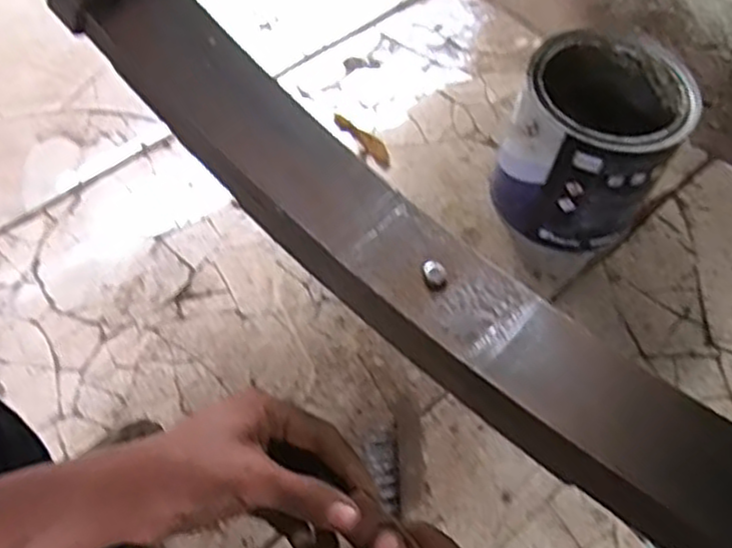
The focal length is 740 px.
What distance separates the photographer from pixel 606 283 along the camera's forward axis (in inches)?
28.00

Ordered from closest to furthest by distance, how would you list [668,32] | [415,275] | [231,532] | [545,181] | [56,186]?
1. [415,275]
2. [231,532]
3. [545,181]
4. [56,186]
5. [668,32]

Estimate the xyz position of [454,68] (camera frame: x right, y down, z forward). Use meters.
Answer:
(0.102, -0.239, 0.860)

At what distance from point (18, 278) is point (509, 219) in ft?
1.535

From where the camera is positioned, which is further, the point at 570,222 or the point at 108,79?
the point at 108,79

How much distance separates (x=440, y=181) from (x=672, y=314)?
258mm

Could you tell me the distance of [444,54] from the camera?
0.869 metres

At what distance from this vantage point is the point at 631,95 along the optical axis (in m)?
0.699

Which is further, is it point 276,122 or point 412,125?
point 412,125

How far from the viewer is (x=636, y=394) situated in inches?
14.76

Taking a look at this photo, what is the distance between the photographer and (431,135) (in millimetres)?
797

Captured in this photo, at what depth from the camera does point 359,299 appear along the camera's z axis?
16.25 inches

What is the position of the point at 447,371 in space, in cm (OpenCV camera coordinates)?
(4.4, 5.3, 40.0)

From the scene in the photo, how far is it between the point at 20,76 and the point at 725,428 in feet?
2.474

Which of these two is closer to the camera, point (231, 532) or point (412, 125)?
point (231, 532)

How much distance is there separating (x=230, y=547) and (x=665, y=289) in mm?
458

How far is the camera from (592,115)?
0.719 m

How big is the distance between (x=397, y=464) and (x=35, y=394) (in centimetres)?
30.8

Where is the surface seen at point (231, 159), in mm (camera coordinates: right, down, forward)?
(-77, -66, 423)

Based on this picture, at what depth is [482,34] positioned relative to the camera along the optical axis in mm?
884

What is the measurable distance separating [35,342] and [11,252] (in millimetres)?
103

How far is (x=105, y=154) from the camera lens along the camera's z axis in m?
0.763

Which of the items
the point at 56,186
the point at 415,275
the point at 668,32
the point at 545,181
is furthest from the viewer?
the point at 668,32
